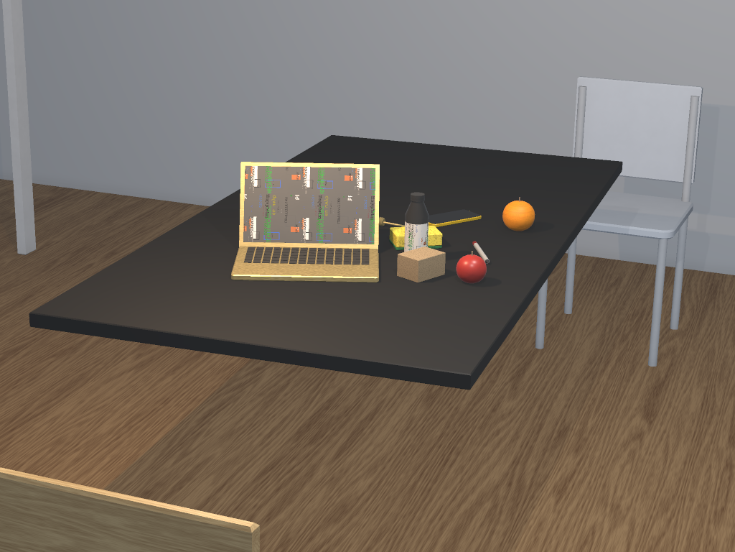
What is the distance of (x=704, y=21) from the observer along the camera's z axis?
5305mm

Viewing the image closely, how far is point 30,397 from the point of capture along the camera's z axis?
4265mm

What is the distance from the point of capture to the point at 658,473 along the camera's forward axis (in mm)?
3853

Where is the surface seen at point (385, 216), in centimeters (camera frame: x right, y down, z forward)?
(4.2, -14.1, 337.0)

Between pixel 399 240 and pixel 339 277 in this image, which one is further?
pixel 399 240

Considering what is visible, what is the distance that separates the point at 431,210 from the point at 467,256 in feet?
1.816

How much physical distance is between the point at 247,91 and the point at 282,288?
3.386 metres

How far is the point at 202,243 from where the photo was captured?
3137 millimetres

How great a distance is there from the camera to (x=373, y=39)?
582.7 centimetres

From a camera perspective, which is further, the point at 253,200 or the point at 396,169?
the point at 396,169

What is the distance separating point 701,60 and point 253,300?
309.1 cm

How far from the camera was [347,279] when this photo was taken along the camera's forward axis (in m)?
2.893

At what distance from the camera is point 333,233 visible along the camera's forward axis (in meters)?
3.083

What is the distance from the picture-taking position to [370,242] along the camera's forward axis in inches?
121.33

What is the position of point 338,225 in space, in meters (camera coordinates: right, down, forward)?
(-0.063, -0.110, 3.084)

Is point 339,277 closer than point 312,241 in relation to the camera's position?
Yes

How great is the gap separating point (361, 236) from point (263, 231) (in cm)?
21.3

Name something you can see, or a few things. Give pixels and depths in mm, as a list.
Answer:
- laptop (309,222): 3084 mm
- bottle (416,223): 2992 mm
